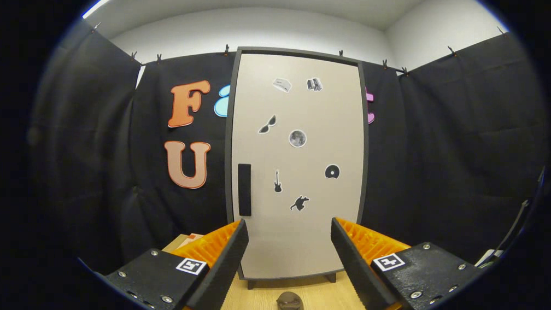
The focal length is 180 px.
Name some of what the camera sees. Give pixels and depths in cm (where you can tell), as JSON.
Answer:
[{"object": "wooden floor", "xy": [325, 304]}, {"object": "tall shoe cabinet", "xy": [297, 161], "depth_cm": 42.9}, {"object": "dark vertical handle", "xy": [244, 189], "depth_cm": 40.1}]

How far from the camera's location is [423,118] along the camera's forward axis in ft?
2.955

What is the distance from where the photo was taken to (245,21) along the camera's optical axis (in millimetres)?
1113

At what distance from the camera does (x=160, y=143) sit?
96.3 cm

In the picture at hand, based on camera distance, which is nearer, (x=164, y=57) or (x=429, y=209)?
(x=429, y=209)

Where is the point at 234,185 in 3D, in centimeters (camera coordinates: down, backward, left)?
(8.2, -41.3, 9.8)

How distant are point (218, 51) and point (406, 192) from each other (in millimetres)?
1824

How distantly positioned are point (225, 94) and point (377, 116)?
39.22 inches

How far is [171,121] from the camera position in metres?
0.962

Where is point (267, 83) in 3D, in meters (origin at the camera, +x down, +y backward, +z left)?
(-0.207, -0.419, 0.024)

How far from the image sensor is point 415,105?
3.176 feet

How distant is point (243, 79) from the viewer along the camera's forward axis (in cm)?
41.4

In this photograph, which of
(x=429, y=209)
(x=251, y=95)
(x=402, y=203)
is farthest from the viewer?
(x=402, y=203)

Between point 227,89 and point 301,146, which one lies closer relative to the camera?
point 301,146

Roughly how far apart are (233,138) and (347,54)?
55.91 inches

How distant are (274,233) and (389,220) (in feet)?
3.469

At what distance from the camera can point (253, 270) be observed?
42.7cm

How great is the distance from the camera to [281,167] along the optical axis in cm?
42.5
